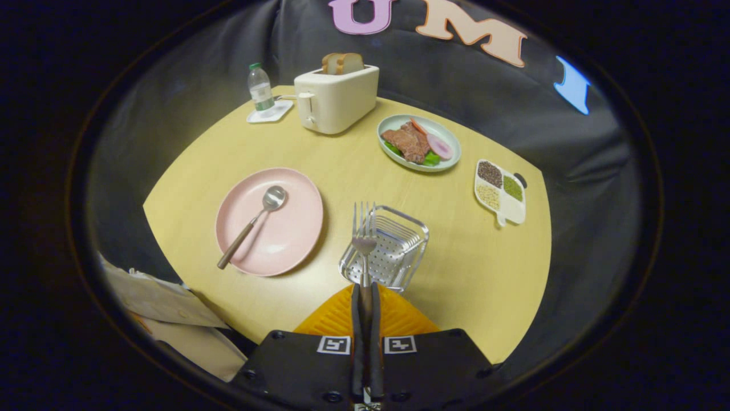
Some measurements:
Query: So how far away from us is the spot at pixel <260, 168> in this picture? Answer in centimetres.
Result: It's roughly 36.2 cm from the lens.
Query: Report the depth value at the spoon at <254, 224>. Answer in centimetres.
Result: Estimated at 28.0 cm.
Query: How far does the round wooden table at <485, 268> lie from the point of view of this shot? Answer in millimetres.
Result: Roughly 290 mm from the viewpoint.
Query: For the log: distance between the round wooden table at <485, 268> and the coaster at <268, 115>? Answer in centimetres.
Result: 72.4 cm
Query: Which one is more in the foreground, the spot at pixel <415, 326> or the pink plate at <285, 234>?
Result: I'd say the spot at pixel <415, 326>.
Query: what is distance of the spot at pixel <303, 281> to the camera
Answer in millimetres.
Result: Somewhere near 270 mm.
